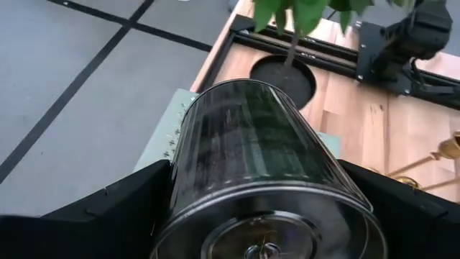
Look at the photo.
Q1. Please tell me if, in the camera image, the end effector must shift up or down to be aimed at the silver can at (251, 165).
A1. Up.

